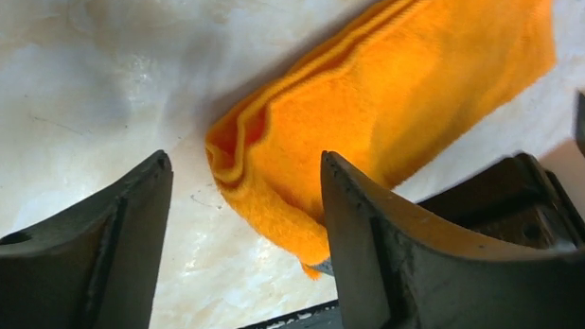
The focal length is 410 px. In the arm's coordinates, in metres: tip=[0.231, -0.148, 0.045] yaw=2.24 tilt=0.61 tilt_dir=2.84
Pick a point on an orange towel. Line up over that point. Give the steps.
Orange towel: at (446, 49)
Spot straight below the gripper: (201, 114)
Gap right in the image ≈ 0.138 m
Gap up in the image ≈ 0.008 m
Image right, in the arm's axes = (cos(yaw), sin(yaw)) = (cos(2.24), sin(2.24)) = (-0.620, 0.784)
Image up, in the arm's axes = (-sin(yaw), cos(yaw)) = (-0.784, -0.620)
Move = gap right · image right + gap up · image up = 0.138 · (-0.620, 0.784) + 0.008 · (-0.784, -0.620) = (-0.092, 0.103) m
New position = tip + move = (0.231, -0.148) + (-0.092, 0.103) = (0.139, -0.045) m
Length of the move = √((-0.092)² + 0.103²) = 0.138 m
Lined up to begin with (within 0.02 m)? 0.138 ≥ 0.02, so no
